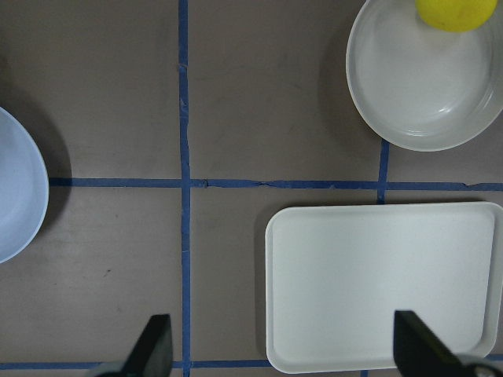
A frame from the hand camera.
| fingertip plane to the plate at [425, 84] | 28.4 cm |
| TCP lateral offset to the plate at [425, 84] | right 18.8 cm |
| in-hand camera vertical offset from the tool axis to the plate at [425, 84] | up 14.9 cm |
